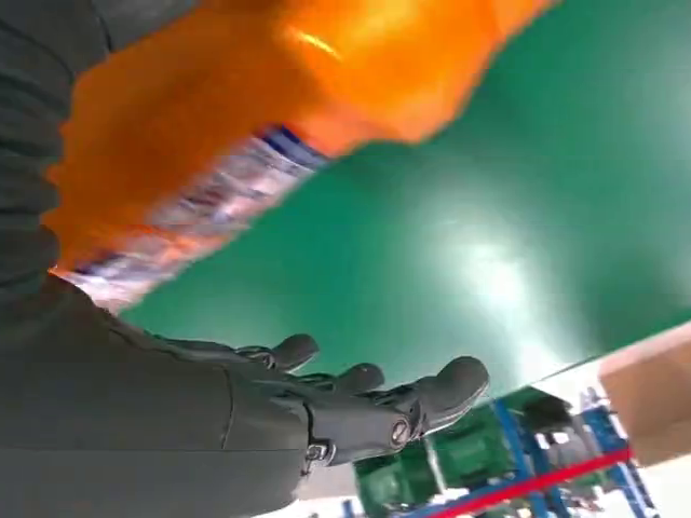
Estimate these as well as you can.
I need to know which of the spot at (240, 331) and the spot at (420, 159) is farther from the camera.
spot at (240, 331)
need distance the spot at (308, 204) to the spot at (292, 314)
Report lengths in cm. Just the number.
11.8
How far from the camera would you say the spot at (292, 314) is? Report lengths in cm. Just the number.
34.8
